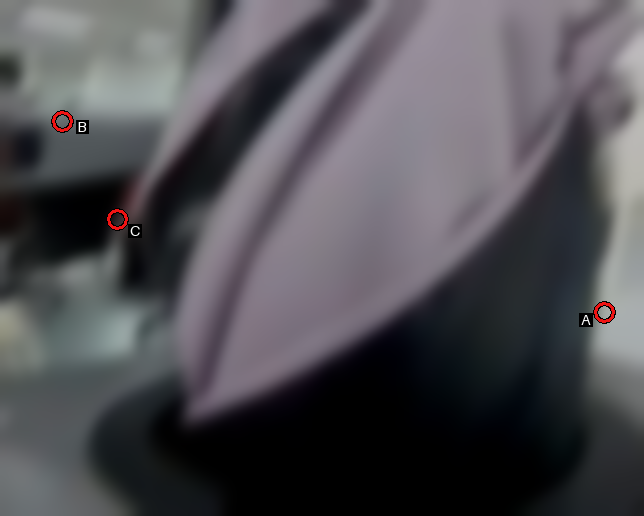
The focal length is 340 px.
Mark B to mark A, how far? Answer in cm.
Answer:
roughly 60.9 centimetres
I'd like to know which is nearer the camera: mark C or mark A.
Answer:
mark C
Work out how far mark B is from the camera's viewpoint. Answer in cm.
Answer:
roughly 12.2 centimetres
